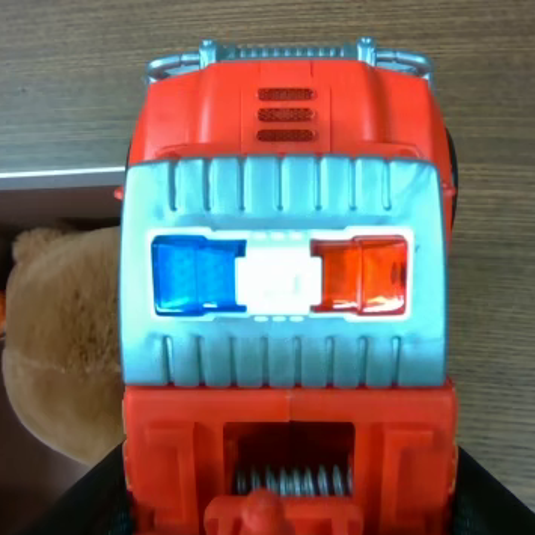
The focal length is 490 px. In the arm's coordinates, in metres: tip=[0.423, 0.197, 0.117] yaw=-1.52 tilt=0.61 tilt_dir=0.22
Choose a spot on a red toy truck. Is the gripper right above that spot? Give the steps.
Red toy truck: at (288, 272)
Going straight down, the gripper lands at: (289, 449)
Error right in the image ~ 0.003 m
Error up in the image ~ 0.029 m
Image right, in the arm's axes = (cos(yaw), sin(yaw)) = (cos(-1.52), sin(-1.52)) = (0.051, -0.999)
Image up, in the arm's axes = (-sin(yaw), cos(yaw)) = (0.999, 0.051)
Move = error right * image right + error up * image up = 0.003 * (0.051, -0.999) + 0.029 * (0.999, 0.051) = (0.029, -0.002) m
New position = tip + move = (0.423, 0.197) + (0.029, -0.002) = (0.452, 0.195) m
Distance to move = sqrt(0.029**2 + (-0.002)**2) = 0.029 m
Lined up (within 0.02 m)? 0.029 >= 0.02, so no
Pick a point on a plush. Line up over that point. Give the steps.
Plush: at (61, 354)
Going straight down, the gripper lands at: (289, 449)
Error right in the image ~ -0.085 m
Error up in the image ~ 0.017 m
Image right, in the arm's axes = (cos(yaw), sin(yaw)) = (cos(-1.52), sin(-1.52)) = (0.051, -0.999)
Image up, in the arm's axes = (-sin(yaw), cos(yaw)) = (0.999, 0.051)
Move = error right * image right + error up * image up = -0.085 * (0.051, -0.999) + 0.017 * (0.999, 0.051) = (0.013, 0.086) m
New position = tip + move = (0.423, 0.197) + (0.013, 0.086) = (0.436, 0.283) m
Distance to move = sqrt(0.013**2 + 0.086**2) = 0.087 m
Lined up before the move (within 0.02 m)? 0.087 >= 0.02, so no
